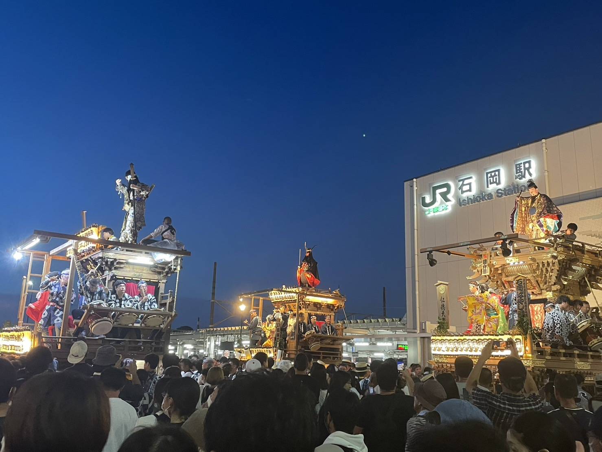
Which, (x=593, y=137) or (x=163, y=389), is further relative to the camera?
(x=593, y=137)

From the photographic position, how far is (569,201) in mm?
20594

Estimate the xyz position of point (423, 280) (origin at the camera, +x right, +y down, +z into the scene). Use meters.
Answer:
(6.13, 2.72, 25.31)

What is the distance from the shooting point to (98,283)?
48.8 feet

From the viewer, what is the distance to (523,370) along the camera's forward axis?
14.9 ft

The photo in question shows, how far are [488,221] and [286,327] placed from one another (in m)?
10.5

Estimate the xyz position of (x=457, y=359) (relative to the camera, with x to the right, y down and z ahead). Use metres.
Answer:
(1.84, 1.56, 5.96)

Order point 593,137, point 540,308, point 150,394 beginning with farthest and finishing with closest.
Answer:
point 593,137 > point 540,308 > point 150,394

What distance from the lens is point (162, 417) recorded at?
4477 millimetres

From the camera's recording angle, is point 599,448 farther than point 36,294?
No

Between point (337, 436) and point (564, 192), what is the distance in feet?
67.6

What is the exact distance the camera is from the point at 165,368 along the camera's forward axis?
24.1 ft

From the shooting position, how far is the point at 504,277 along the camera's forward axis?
584 inches

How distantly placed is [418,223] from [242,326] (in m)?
11.2

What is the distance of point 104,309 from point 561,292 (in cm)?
1258

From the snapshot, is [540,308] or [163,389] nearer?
[163,389]

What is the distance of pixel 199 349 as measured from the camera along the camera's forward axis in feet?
133

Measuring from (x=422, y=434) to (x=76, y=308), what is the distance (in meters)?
15.4

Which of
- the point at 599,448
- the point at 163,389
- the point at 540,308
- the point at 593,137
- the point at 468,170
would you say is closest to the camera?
the point at 599,448

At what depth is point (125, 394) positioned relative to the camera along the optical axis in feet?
19.9

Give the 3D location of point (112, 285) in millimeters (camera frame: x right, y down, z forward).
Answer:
(-5602, 1758, 15117)

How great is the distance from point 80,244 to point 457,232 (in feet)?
55.2

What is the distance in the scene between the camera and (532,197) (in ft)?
50.4
